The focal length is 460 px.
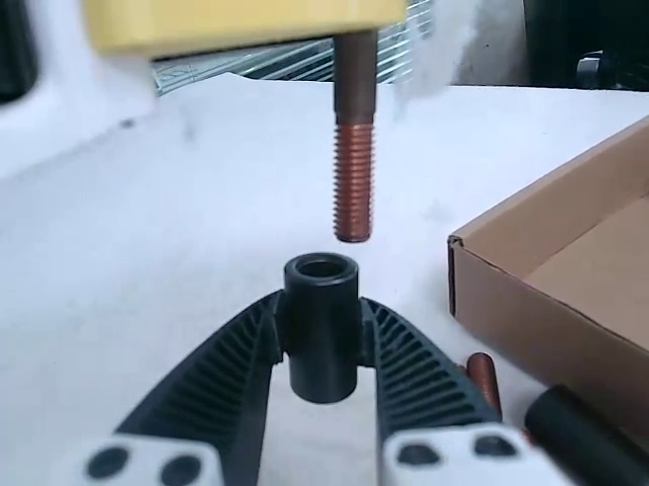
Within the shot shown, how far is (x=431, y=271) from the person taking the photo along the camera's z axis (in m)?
0.238

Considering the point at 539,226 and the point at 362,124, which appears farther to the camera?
the point at 539,226

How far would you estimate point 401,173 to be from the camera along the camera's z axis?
1.099ft

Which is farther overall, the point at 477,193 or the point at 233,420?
the point at 477,193

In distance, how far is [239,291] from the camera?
9.59 inches

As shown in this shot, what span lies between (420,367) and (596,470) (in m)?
0.084

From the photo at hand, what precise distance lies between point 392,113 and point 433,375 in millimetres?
379

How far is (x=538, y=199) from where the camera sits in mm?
211

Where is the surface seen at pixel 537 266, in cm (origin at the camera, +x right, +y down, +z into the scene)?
(10.2, 1.2, 22.9)

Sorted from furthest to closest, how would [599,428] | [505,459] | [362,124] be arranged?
[599,428] > [362,124] > [505,459]

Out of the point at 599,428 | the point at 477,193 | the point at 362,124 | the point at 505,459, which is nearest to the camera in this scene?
the point at 505,459

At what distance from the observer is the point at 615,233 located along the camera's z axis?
24.3 cm

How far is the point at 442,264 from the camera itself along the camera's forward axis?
0.792ft

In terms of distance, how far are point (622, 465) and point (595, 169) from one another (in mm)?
146

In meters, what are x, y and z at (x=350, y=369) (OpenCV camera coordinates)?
(0.005, 0.035, 0.127)

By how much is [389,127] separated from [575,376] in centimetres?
29.4

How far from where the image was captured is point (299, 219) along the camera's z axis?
29.8 centimetres

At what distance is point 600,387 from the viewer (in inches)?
6.33

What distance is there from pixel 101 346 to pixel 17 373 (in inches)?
1.53

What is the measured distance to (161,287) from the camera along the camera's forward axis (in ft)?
0.835

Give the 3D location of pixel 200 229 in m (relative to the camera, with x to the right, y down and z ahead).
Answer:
(-0.088, -0.009, 0.302)

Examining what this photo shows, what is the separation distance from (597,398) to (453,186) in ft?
0.569
